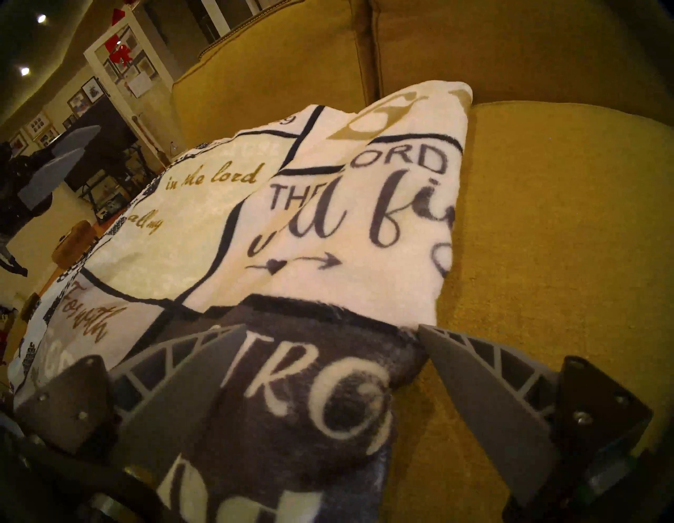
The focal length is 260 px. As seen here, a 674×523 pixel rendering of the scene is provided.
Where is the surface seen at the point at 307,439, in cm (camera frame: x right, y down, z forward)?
(-0.9, 6.3, 8.4)

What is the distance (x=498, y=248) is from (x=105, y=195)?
5276mm

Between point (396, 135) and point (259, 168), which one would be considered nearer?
point (396, 135)

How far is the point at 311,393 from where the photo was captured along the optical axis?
93 mm

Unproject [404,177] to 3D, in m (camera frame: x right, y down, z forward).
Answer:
(0.050, -0.056, 0.174)

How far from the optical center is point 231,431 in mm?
90

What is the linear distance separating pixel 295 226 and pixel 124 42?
13.125 feet

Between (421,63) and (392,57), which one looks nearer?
(421,63)

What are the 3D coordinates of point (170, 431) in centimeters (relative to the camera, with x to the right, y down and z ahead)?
(-4.6, 4.9, 6.3)

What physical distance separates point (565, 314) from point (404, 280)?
0.089 m

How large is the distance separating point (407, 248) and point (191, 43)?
402.8 centimetres

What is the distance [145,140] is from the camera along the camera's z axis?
9.749 ft

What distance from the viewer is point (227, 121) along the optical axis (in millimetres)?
581

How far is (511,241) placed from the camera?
154mm

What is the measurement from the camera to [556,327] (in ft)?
0.368

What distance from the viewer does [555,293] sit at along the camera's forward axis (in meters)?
0.123

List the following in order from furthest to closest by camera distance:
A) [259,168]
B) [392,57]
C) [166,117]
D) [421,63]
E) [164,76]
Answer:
[166,117]
[164,76]
[392,57]
[421,63]
[259,168]

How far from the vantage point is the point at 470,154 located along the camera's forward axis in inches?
8.90

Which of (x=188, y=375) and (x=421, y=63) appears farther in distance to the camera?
(x=421, y=63)

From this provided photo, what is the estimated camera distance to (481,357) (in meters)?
0.078

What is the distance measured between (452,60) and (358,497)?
19.25 inches

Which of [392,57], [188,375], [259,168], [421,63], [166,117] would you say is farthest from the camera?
[166,117]
